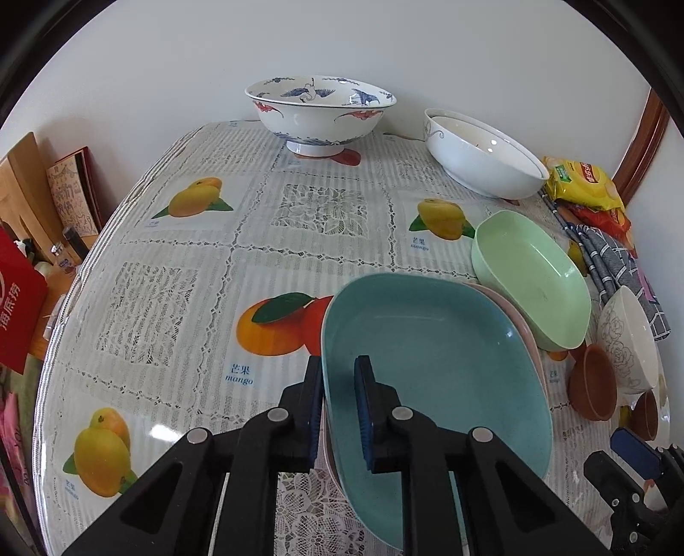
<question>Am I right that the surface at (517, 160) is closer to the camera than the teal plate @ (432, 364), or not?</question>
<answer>no</answer>
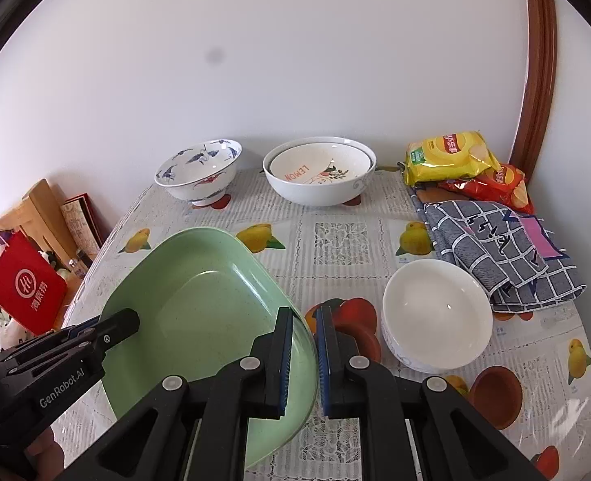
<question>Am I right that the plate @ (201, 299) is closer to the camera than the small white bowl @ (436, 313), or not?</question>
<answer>yes</answer>
